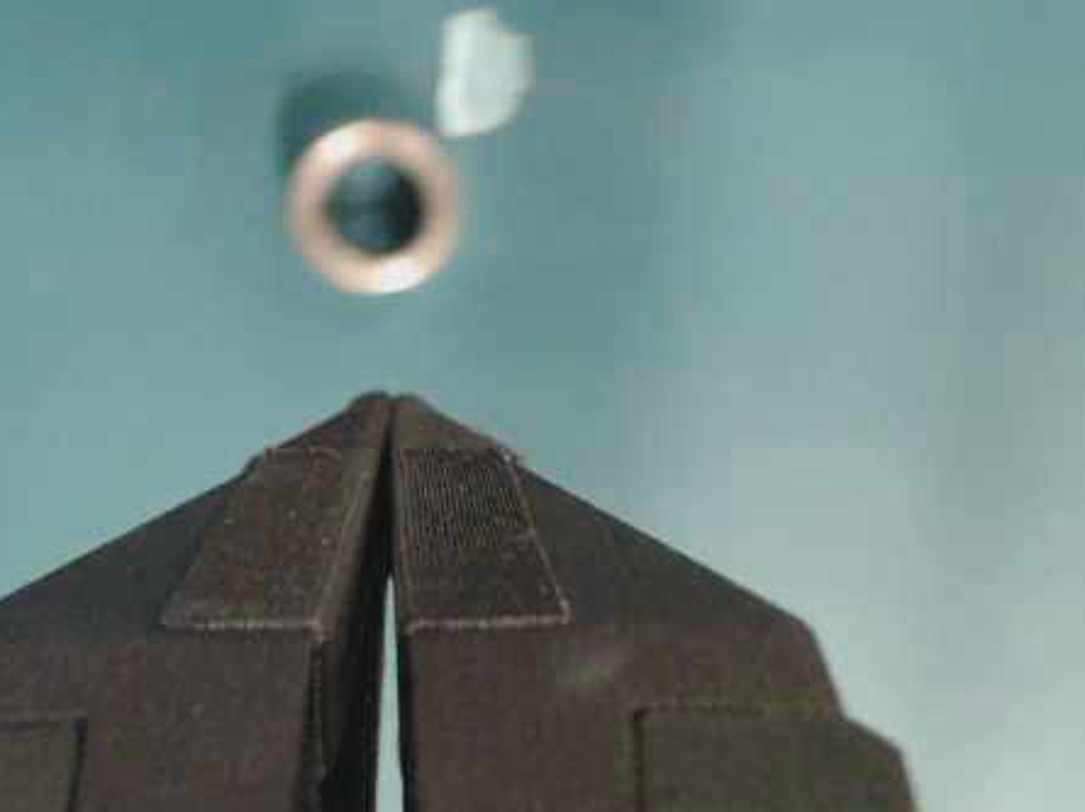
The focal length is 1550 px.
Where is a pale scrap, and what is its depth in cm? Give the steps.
Pixel: (481, 71)
Opposite edges: (483, 8), (483, 132)
Apparent size = 132 - 8 = 124 px
Physical size ≈ 1.7 cm
Distance from the camera = focal length * physical size / apparent size = 1550 * 1.7 / 124 = 21.2 cm
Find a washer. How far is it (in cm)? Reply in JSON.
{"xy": [379, 208], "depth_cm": 22.5}
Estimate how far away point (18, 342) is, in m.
0.226
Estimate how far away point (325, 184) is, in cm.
21.4
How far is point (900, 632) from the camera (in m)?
0.242
